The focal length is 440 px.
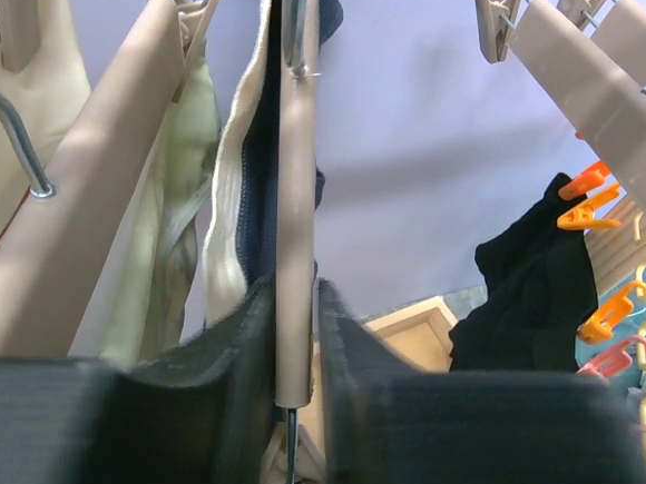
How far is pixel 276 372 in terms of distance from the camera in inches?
4.74

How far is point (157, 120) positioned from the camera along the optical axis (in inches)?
5.69

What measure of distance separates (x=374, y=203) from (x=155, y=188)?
32.7 centimetres

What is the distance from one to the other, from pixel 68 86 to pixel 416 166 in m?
0.347

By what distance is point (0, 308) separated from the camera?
74mm

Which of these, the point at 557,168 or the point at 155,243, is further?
the point at 557,168

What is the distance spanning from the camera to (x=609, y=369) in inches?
11.68

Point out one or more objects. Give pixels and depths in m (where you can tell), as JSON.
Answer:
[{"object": "underwear", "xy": [252, 189], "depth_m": 0.142}, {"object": "hanger", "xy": [296, 189]}, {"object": "black garment", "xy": [528, 289], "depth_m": 0.428}]

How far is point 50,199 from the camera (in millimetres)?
89

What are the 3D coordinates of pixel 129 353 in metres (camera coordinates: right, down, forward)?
(-0.057, 0.033, 0.127)

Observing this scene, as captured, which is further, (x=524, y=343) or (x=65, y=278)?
(x=524, y=343)

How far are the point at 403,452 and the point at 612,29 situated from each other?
1.046 feet

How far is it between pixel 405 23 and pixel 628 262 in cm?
24.6

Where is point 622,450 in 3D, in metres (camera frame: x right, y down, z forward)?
(0.021, 0.015, 0.031)

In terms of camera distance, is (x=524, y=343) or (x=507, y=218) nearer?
(x=524, y=343)

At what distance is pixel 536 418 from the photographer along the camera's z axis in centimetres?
3.2

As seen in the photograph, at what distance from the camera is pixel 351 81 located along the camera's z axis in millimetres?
334

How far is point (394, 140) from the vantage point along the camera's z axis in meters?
0.406
